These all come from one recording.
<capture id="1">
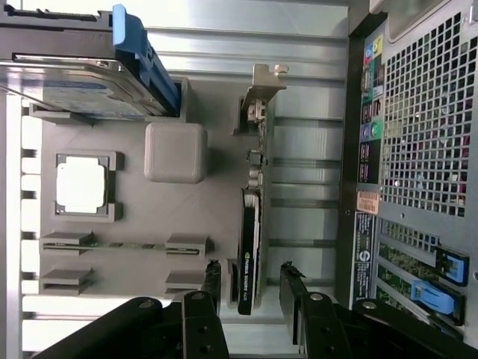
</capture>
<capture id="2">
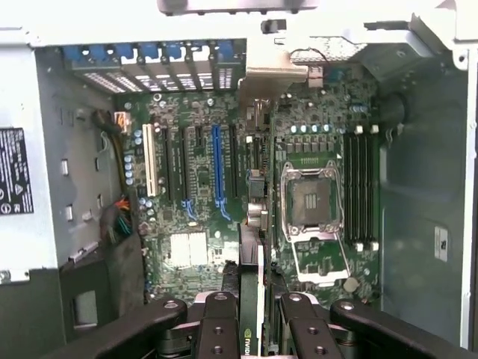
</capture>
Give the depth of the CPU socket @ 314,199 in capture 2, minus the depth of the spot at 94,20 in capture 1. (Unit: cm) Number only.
24.7
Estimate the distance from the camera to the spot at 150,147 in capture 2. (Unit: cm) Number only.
34.8
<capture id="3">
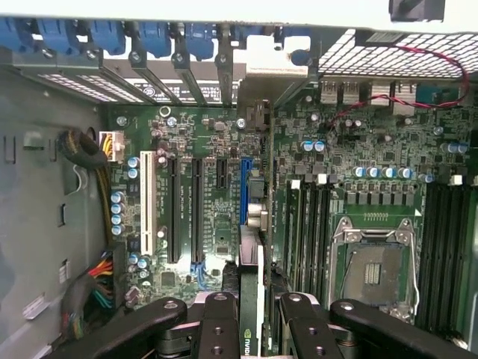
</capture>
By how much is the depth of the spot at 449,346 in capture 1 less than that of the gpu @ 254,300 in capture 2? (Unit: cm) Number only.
4.9
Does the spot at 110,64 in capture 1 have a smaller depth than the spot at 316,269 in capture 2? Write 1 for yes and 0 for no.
1
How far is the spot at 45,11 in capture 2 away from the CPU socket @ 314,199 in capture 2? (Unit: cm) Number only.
32.0
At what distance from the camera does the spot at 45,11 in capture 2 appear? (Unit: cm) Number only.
20.3
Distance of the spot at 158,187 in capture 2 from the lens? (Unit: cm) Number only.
36.4
